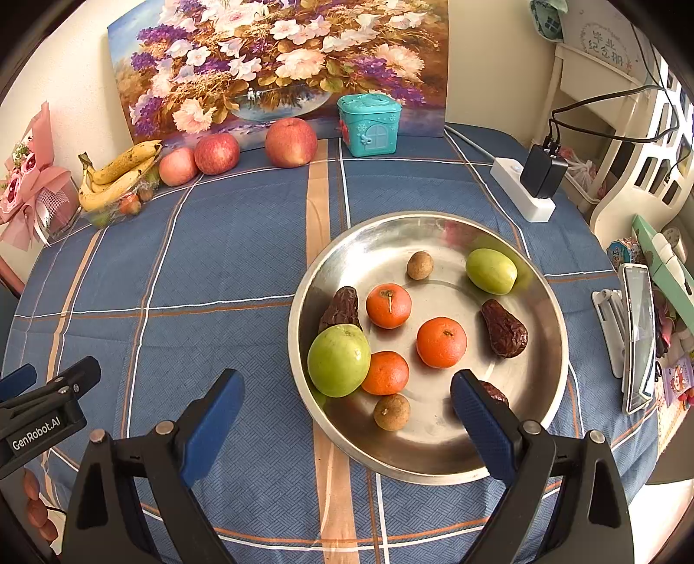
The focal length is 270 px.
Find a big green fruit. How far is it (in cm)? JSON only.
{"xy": [341, 353], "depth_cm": 15.4}
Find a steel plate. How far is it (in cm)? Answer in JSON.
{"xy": [432, 451], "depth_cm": 16.4}
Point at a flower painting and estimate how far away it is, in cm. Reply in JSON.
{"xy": [278, 73], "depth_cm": 29.9}
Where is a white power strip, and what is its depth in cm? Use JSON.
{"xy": [536, 210], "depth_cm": 27.0}
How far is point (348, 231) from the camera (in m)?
0.237
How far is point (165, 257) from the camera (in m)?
0.281
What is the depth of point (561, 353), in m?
0.166
